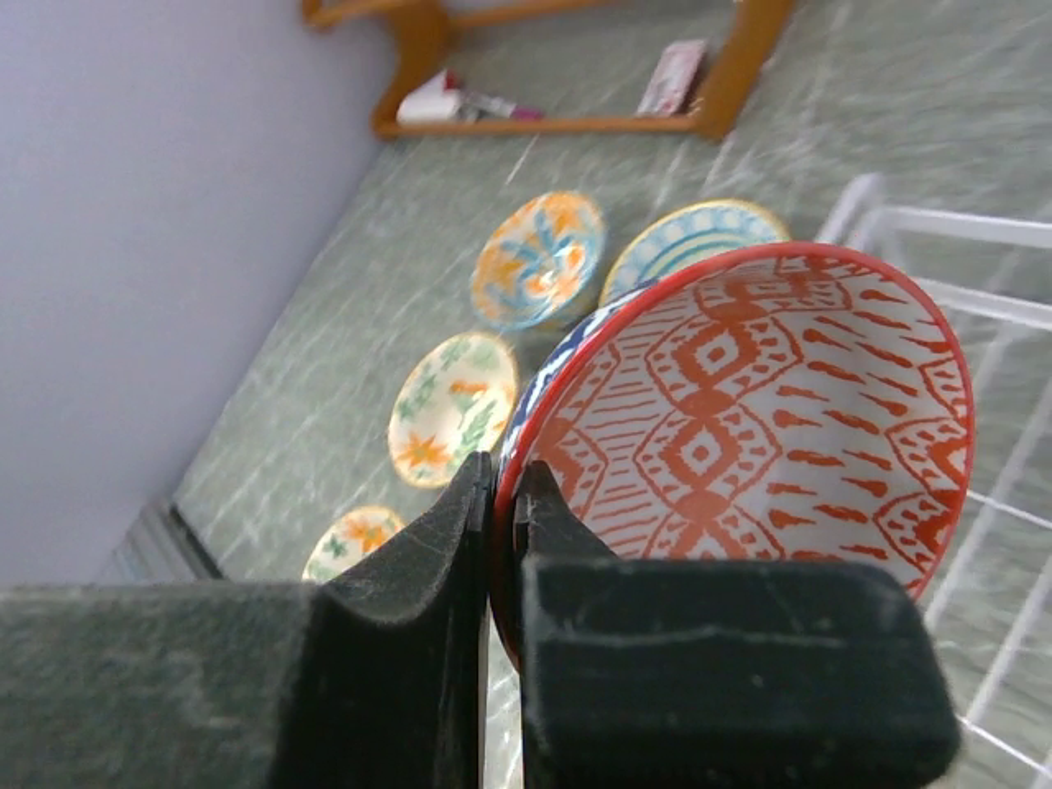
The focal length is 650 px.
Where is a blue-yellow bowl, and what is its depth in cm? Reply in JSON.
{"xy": [535, 280], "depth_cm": 53.9}
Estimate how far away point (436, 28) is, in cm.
82.1
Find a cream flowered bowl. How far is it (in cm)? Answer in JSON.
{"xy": [364, 530], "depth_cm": 49.1}
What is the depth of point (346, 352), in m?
0.688
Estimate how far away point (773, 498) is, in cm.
17.8
